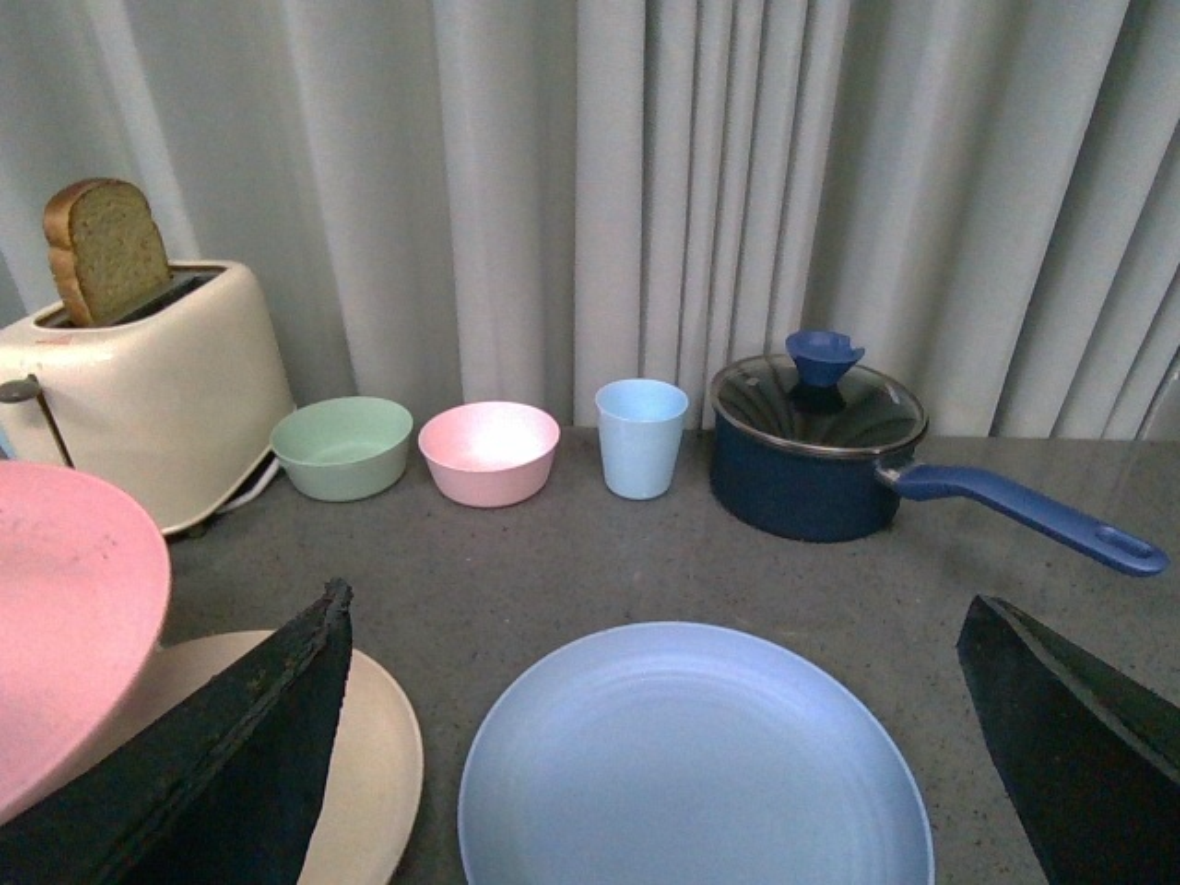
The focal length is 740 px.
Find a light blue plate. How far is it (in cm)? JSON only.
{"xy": [653, 755], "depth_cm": 39.5}
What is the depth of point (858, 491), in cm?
53.8
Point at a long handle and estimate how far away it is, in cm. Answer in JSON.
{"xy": [915, 480], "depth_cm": 50.8}
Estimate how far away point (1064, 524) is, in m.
0.43
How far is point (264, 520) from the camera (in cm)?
58.5
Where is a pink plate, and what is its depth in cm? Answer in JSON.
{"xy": [83, 552], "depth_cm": 36.0}
